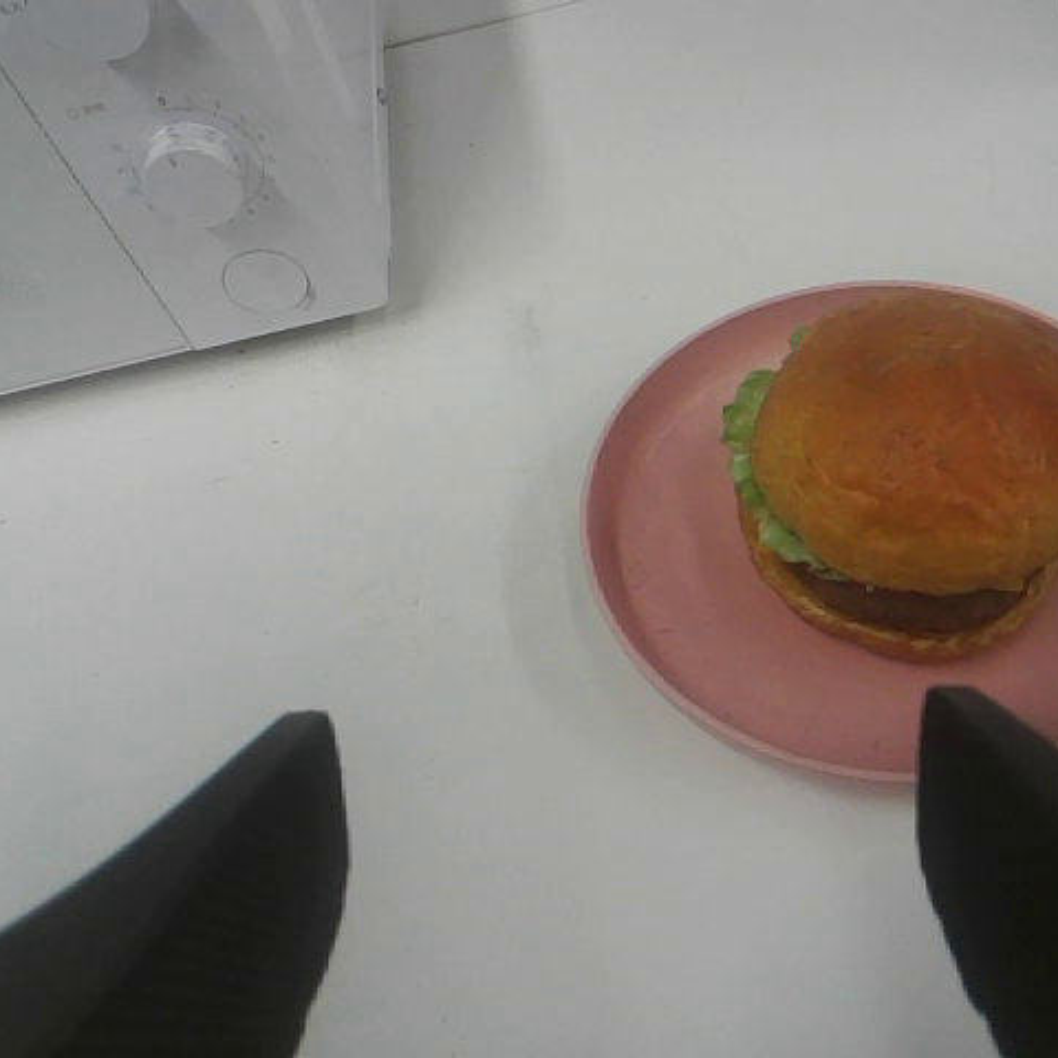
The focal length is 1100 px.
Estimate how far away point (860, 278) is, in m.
0.50
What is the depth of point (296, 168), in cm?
43.4
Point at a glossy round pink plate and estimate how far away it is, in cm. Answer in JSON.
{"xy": [799, 695], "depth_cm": 37.8}
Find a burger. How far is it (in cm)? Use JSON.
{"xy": [915, 452], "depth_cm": 31.1}
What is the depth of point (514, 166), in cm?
57.5
